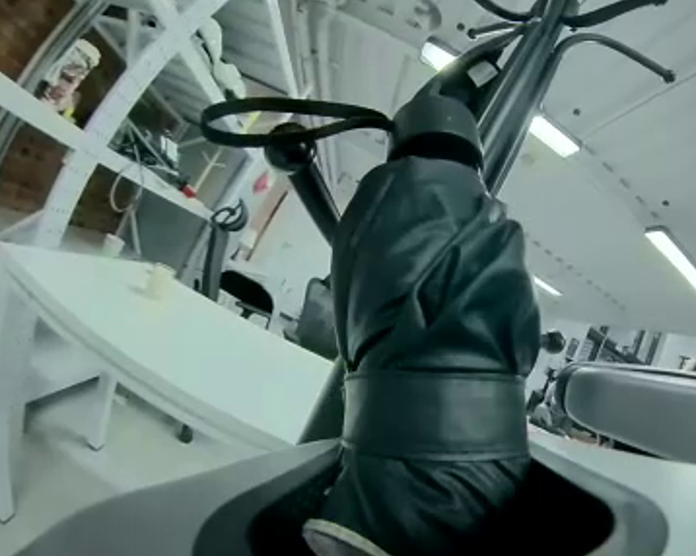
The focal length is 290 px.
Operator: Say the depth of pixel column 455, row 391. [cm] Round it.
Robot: around 7 cm
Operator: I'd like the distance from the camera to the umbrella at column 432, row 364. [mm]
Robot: around 74 mm
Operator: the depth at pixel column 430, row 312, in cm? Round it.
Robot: around 8 cm
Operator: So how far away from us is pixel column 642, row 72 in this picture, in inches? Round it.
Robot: around 37 in
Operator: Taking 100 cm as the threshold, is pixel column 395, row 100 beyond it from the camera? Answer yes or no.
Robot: yes
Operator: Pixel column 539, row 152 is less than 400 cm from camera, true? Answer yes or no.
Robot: yes
